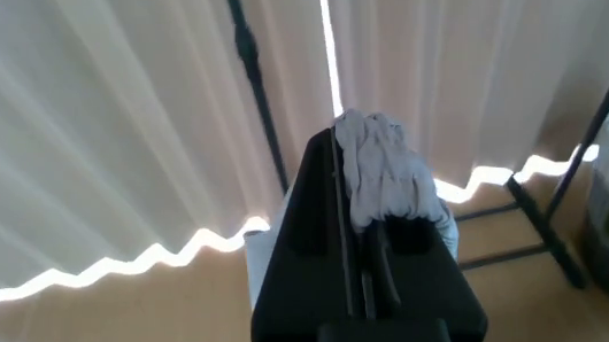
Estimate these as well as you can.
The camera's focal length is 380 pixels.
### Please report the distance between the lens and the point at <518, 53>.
37.3 inches

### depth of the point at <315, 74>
34.3 inches

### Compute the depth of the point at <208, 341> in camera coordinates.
45.0 inches

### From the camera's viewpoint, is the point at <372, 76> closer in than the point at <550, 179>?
yes

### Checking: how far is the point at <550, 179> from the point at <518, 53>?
22.4 inches

